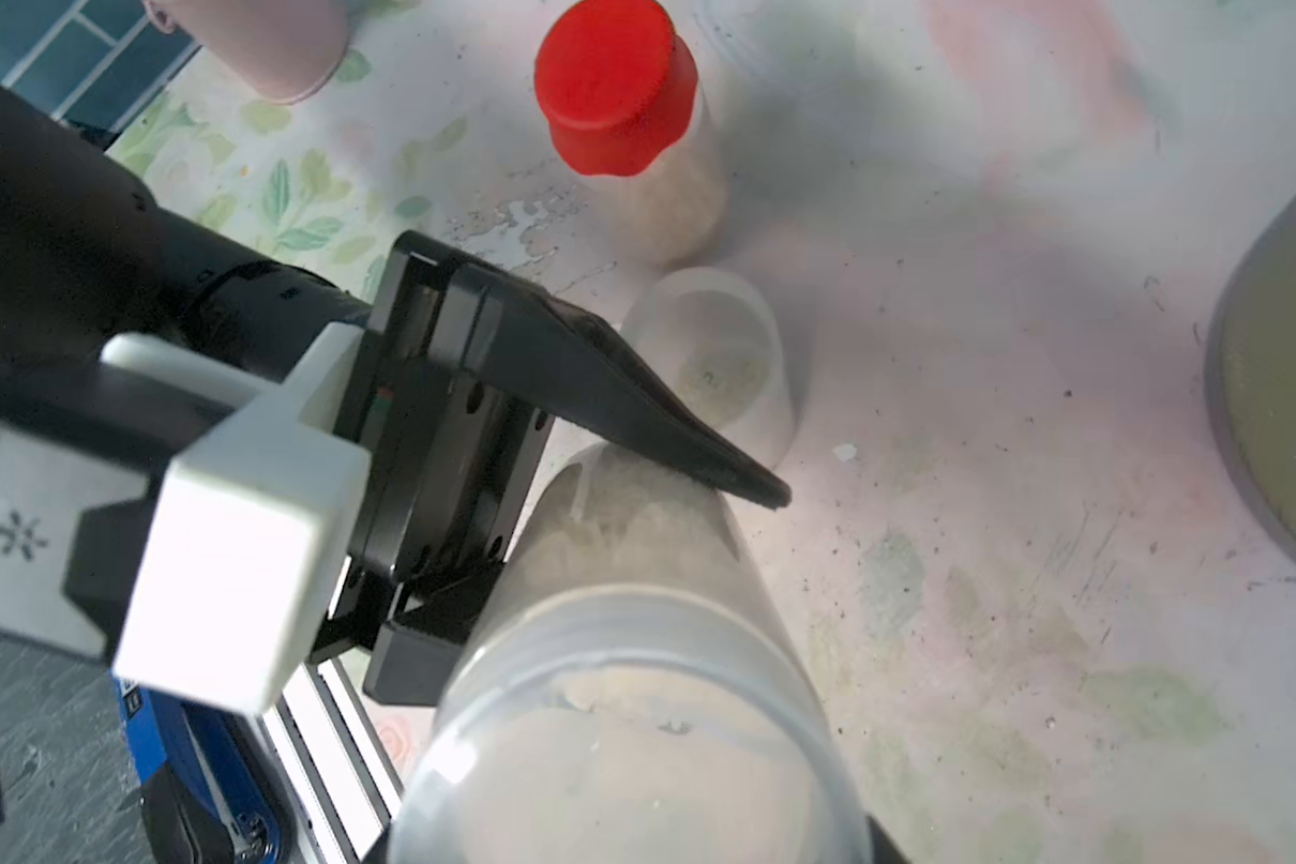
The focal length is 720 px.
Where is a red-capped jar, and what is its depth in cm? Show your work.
Position in the image: (617, 76)
Endpoints: (563, 157), (704, 103)
Size in the image = √((704 − 563)² + (157 − 103)²) = 151 px
True size ≈ 6.8 cm
Distance = focal length × true size ÷ size in the image = 720 × 6.8 ÷ 151 = 32.4 cm
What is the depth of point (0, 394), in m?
0.092
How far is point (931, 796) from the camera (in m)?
0.338
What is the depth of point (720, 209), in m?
0.403
